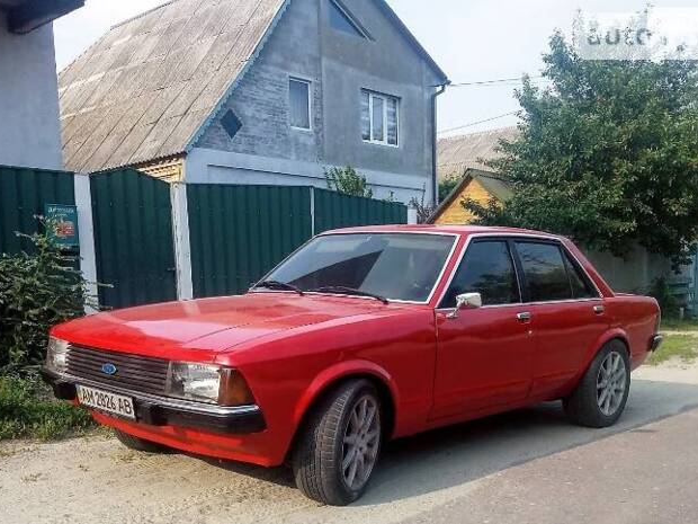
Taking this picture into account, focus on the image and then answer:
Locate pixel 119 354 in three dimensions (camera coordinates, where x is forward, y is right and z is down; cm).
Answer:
(376, -122, 49)

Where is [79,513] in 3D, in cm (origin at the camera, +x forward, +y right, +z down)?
(365, -139, 130)

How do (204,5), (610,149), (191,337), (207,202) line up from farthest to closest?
(204,5) > (610,149) > (207,202) > (191,337)

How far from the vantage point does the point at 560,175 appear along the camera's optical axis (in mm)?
13311

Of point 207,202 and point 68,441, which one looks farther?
point 207,202

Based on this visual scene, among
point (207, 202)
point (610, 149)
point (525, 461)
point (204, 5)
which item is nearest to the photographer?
point (525, 461)

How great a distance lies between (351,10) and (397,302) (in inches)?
549

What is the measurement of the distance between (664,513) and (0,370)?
16.3 feet

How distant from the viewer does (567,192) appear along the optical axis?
43.0ft

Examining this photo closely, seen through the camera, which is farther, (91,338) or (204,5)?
(204,5)

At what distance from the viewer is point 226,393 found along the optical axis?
336 cm

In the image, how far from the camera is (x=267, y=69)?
48.3ft

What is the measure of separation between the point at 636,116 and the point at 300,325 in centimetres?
1148

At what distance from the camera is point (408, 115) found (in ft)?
60.4

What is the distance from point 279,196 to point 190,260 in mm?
1603

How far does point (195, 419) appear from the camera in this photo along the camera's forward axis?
3.44 metres

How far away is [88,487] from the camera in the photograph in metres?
4.02

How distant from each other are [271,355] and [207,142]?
10.7 m

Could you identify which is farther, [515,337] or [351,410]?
[515,337]

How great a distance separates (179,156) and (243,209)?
487 cm

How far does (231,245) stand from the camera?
28.7 feet

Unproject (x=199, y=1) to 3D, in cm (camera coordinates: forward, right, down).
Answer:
(1810, -383, -668)

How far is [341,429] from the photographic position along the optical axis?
368 cm
